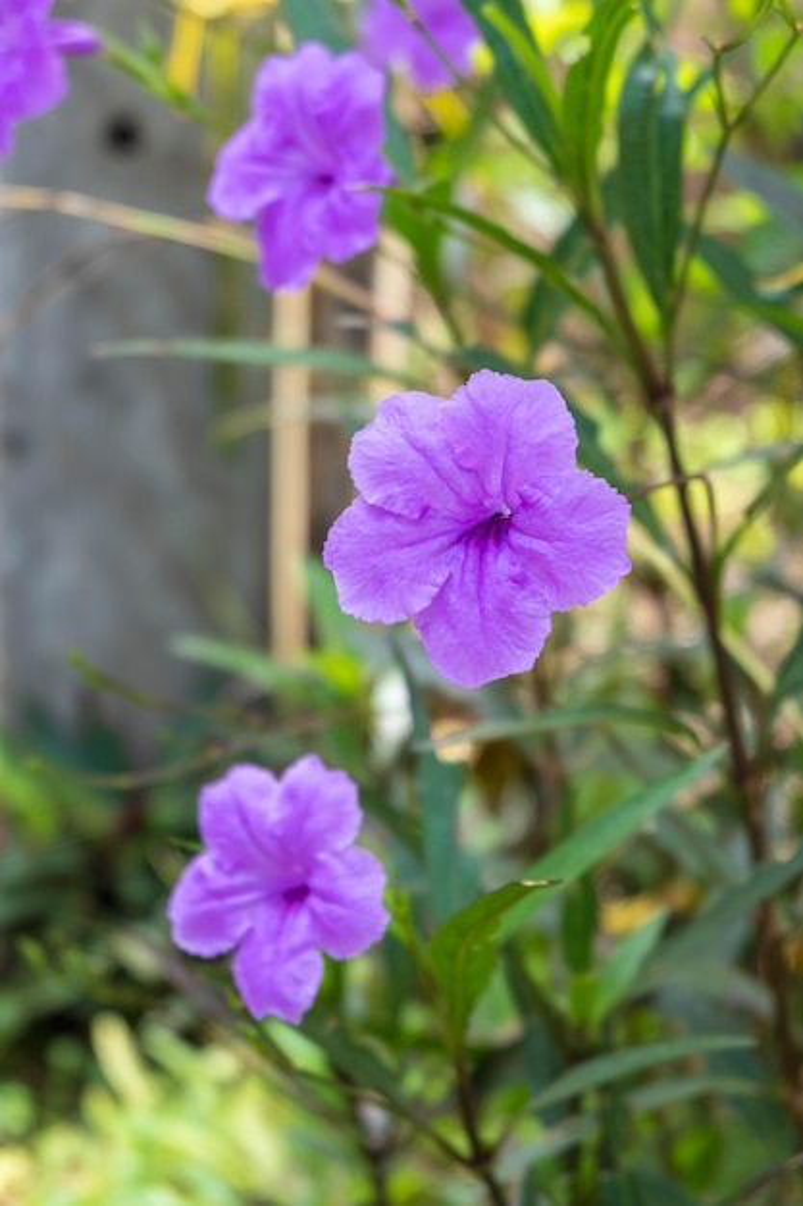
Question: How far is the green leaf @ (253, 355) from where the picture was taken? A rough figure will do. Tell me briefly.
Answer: The range from the camera to the green leaf @ (253, 355) is 19 in.

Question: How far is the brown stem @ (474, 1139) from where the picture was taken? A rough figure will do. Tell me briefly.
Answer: The range from the camera to the brown stem @ (474, 1139) is 17 in.

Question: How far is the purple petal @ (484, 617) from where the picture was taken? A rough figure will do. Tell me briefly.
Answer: The range from the camera to the purple petal @ (484, 617) is 14 in.

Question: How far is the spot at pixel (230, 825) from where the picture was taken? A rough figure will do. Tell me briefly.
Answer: The range from the camera to the spot at pixel (230, 825) is 16 in.

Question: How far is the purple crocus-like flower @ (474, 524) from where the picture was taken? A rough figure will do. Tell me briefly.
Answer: The range from the camera to the purple crocus-like flower @ (474, 524) is 14 in.

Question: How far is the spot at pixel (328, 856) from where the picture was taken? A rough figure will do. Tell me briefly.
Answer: The range from the camera to the spot at pixel (328, 856) is 16 in.

